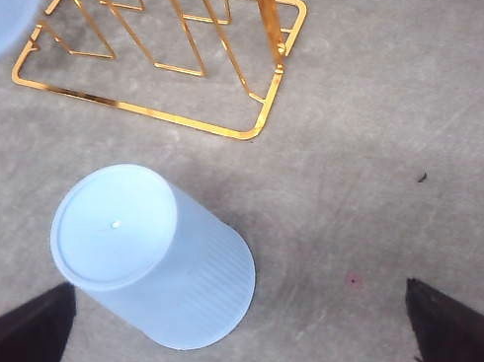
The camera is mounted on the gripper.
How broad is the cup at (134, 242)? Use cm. About 6.0 cm.
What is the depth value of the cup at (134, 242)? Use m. The cup at (134, 242) sits about 0.184 m away.
